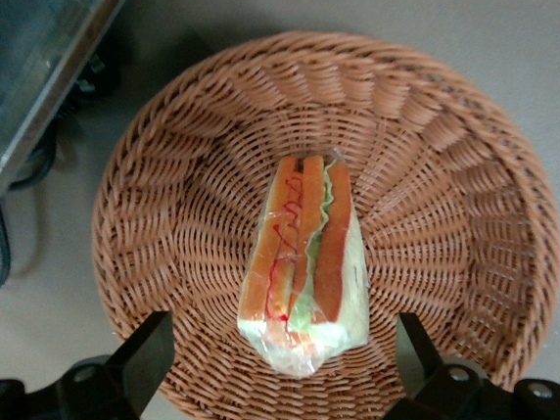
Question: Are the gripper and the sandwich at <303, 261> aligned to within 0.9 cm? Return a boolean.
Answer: false

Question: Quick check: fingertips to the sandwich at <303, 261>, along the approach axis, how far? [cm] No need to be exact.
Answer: 2 cm or so.

